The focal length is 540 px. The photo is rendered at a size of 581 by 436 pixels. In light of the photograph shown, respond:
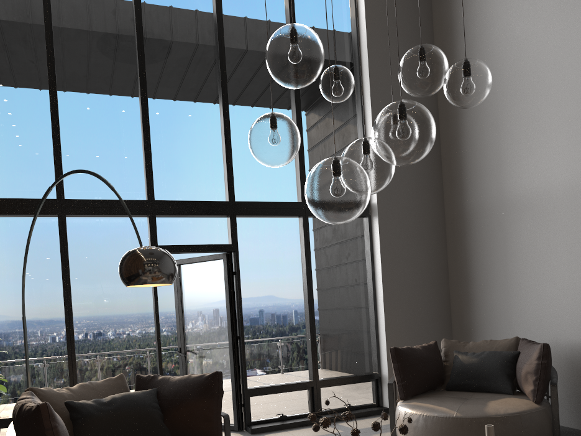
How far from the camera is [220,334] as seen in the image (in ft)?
19.6

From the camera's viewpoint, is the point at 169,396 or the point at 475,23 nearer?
the point at 169,396

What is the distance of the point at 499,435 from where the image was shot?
4.01 m

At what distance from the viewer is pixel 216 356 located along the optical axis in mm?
5990

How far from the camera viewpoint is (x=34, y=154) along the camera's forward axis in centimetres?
551

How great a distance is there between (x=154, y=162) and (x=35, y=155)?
3.71 ft

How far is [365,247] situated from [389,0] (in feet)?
9.68

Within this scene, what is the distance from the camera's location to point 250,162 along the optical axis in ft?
20.7

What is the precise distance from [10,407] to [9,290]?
1.11 meters

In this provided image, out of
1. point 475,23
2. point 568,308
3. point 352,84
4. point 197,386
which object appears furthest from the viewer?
point 475,23

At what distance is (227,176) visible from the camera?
6075 mm

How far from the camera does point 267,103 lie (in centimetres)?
652

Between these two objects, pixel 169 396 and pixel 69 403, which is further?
pixel 169 396

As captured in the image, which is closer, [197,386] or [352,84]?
[352,84]

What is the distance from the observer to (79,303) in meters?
5.39

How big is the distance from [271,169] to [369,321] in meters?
2.14

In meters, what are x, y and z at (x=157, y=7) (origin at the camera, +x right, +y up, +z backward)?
(-1.40, 2.18, -6.24)

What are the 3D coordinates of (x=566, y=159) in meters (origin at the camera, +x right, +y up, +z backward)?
(2.57, 0.53, -5.20)

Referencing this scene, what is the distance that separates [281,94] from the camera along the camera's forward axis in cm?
660

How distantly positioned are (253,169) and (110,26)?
202 cm

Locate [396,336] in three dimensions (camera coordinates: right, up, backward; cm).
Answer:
(126, -140, -630)

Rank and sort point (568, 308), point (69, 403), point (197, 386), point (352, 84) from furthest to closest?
point (568, 308) → point (197, 386) → point (69, 403) → point (352, 84)

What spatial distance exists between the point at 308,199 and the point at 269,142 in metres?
0.59
